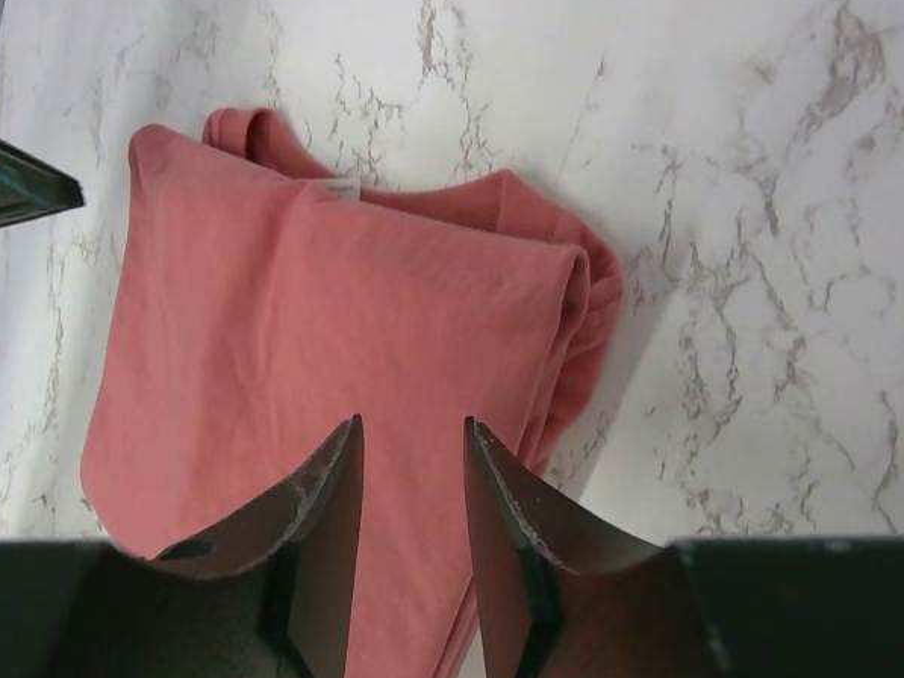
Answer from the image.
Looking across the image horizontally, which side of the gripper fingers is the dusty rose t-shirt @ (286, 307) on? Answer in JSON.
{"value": "left"}
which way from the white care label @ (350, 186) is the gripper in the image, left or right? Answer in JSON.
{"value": "right"}
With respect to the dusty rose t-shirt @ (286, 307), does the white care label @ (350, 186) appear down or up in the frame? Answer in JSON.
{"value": "up"}
